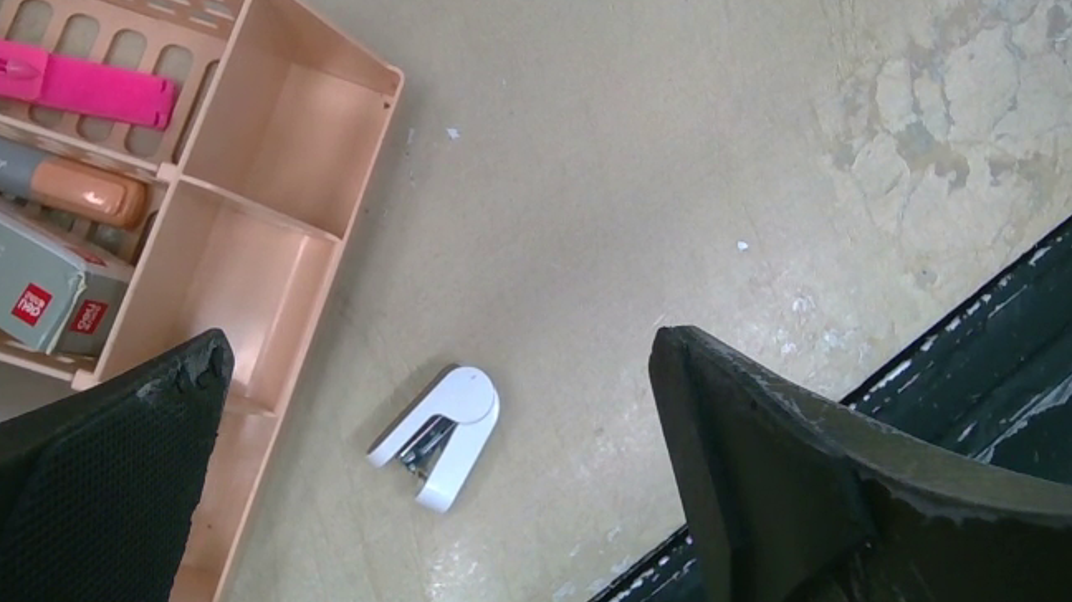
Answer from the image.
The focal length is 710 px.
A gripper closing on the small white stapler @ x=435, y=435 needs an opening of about 5.4 cm.
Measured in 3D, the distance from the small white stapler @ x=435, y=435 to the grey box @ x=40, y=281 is 17.2 cm.
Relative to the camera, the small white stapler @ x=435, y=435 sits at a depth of 32.6 cm.
